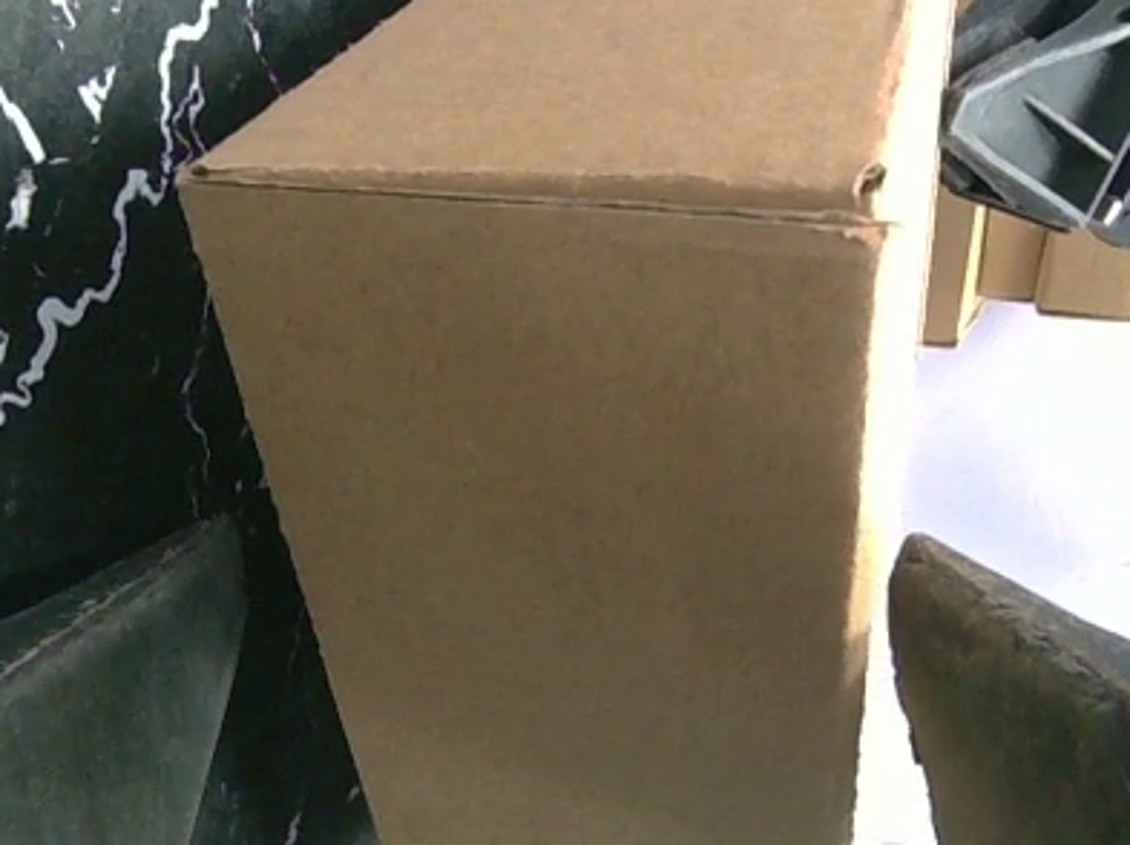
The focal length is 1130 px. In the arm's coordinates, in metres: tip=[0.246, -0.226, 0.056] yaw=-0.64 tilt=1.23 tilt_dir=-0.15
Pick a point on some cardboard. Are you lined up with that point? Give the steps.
Cardboard: pixel (567, 265)
Where the gripper would land if lowered vertically: (283, 495)
Gap right in the picture: about -0.036 m (measured in the arm's xy plane; from this camera angle, the point appears right of the landing spot)
Gap up in the picture: about 0.050 m
Picture right, in the arm's axes = (cos(yaw), sin(yaw)) = (cos(-0.64), sin(-0.64)) = (0.802, -0.597)
Picture up, in the arm's axes = (-sin(yaw), cos(yaw)) = (0.597, 0.802)
Move = gap right * picture right + gap up * picture up = -0.036 * (0.802, -0.597) + 0.050 * (0.597, 0.802) = (0.001, 0.062) m
New position = tip + move = (0.246, -0.226) + (0.001, 0.062) = (0.247, -0.164) m
Distance to move = sqrt(0.001^2 + 0.062^2) = 0.062 m
Lined up (within 0.02 m)? 0.062 >= 0.02, so no
